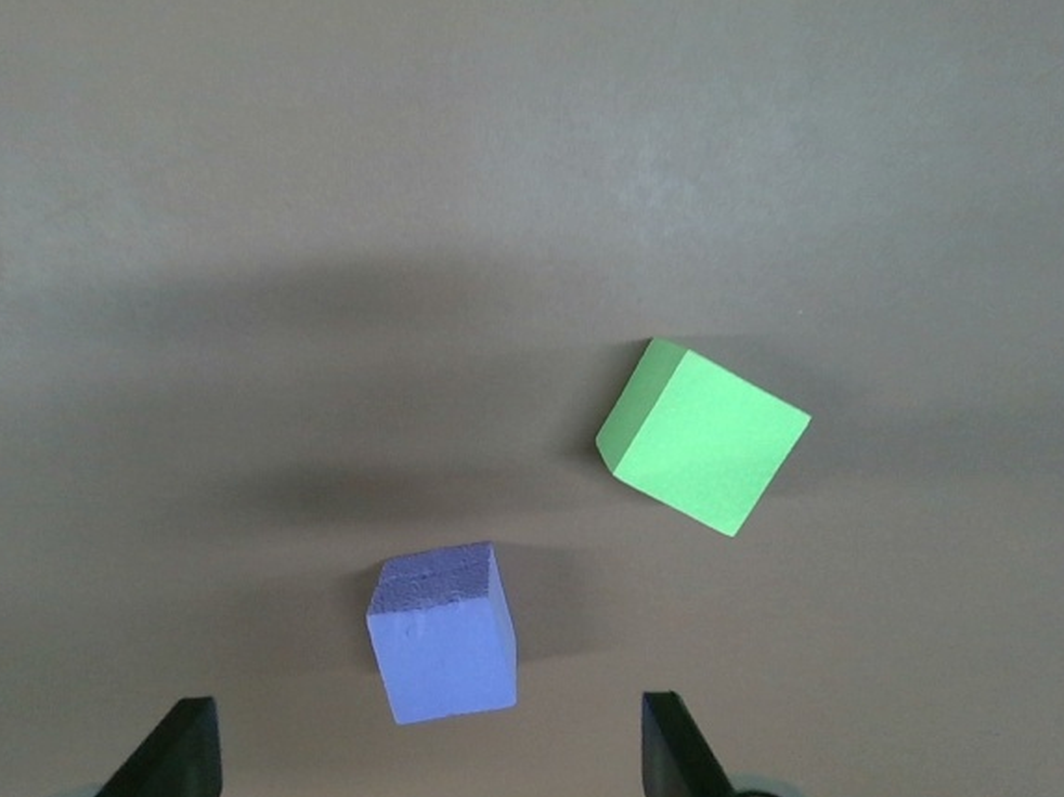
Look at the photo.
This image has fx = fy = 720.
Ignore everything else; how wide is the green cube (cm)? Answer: 7.5
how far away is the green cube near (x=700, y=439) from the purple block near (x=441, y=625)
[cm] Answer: 14.0
